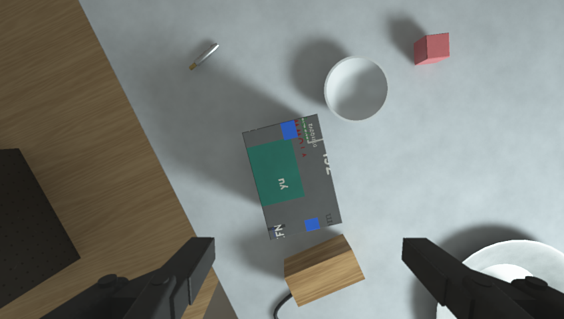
Check which of the plug at column 204, row 56 and the box at column 292, row 177 is farther from the camera.
the plug
Check which of the block at column 322, row 270 and the point at column 25, row 289 is farther from the camera.
the point at column 25, row 289
Check which of the point at column 24, row 123 and the point at column 441, row 228 is farther from the camera.
the point at column 24, row 123
Check which of the point at column 5, row 187 and the point at column 428, row 183 is farther from the camera.
the point at column 5, row 187
Camera-to-point at column 130, row 126 range? No need to be exact. Say it as you would aloud.
one thousand sixty-four millimetres
I'd like the distance from the camera to the point at column 159, row 264. No need to be exact. Say it as you would aloud.
one thousand one hundred thirty-eight millimetres
